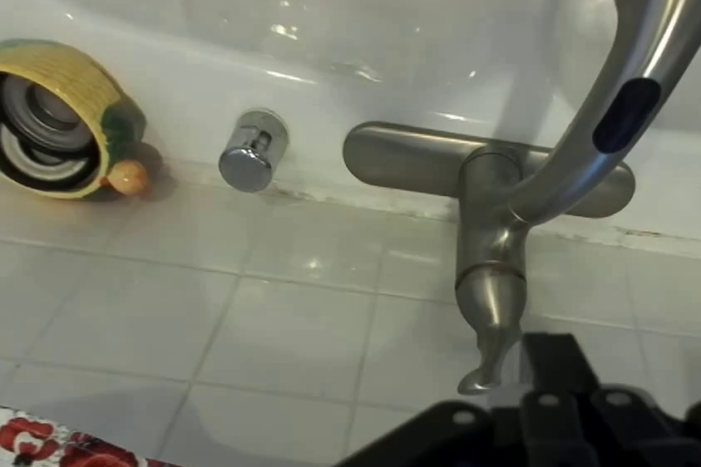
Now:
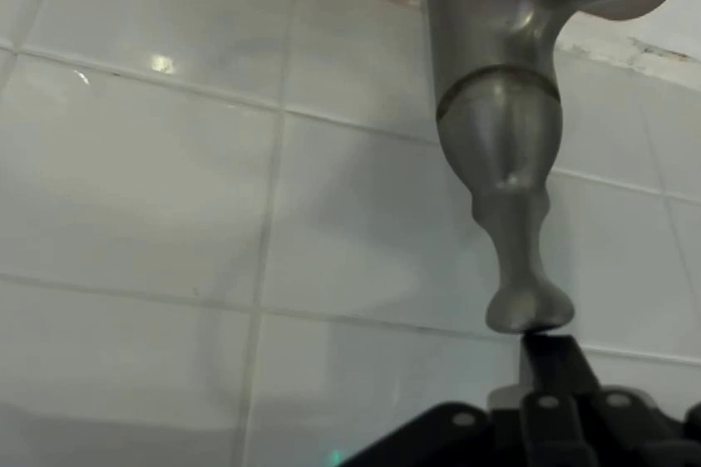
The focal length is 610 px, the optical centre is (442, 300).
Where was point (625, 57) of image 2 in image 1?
[614, 239]
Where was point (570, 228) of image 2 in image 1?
hidden
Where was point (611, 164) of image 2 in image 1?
[597, 310]
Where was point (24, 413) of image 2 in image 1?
[238, 452]
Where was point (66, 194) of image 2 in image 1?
[262, 345]
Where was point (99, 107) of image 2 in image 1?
[279, 299]
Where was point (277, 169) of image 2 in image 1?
[372, 326]
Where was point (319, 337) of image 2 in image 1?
[390, 419]
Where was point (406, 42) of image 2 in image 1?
[456, 246]
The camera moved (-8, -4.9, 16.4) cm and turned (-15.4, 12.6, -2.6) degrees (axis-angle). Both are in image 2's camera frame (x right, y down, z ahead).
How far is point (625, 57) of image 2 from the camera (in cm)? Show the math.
In image 1: (614, 239)
Lens distortion: small
Corrected for the turn = (614, 239) rotated by (15.4, -12.6, 2.6) degrees = (488, 75)
Disparity in x = 488 - 625 = -137 px
Pixels from centre = 488 - 442 = 46 px
Depth = (focal length * move right - pixels from centre * move ahead) / disparity = (610 * (-8) - 46 * 16.4) / (-137) = (-4880 - 754.4) / (-137) = -5634.4 / (-137) = 41.1 cm
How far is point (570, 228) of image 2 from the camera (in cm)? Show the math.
In image 1: hidden, so can't triangulate
Estimated depth ~ 31.9 cm
